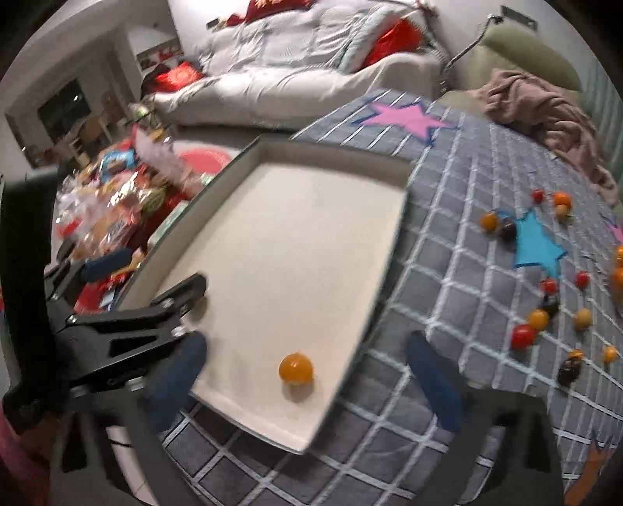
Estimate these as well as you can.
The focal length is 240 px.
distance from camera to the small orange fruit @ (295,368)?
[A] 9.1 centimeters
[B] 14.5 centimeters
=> B
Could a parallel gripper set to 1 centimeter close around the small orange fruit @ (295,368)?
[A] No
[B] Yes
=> A
